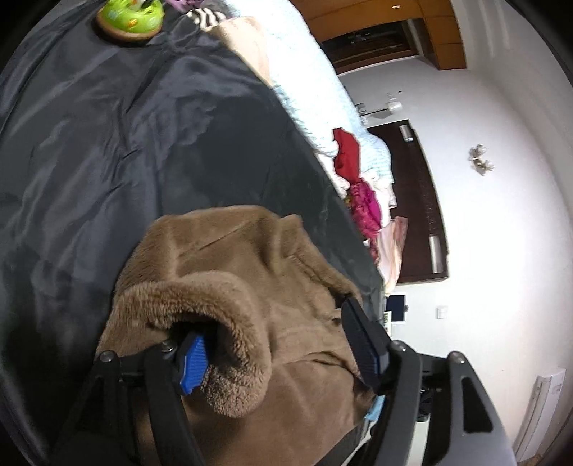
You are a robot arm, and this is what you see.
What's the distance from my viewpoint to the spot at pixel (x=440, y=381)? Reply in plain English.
The range from the camera to the spot at pixel (x=440, y=381) is 0.06 m.

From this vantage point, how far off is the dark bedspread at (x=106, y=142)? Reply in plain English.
The distance between the lens and the dark bedspread at (x=106, y=142) is 0.10 m.

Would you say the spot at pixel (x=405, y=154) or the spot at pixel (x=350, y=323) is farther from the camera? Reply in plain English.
Of the spot at pixel (x=405, y=154) and the spot at pixel (x=350, y=323), the more distant from the viewpoint is the spot at pixel (x=405, y=154).

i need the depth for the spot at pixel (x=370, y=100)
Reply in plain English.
The z-distance from the camera to the spot at pixel (x=370, y=100) is 2.44 m.

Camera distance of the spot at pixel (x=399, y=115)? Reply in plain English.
The distance between the camera and the spot at pixel (x=399, y=115) comes out to 2.13 m.

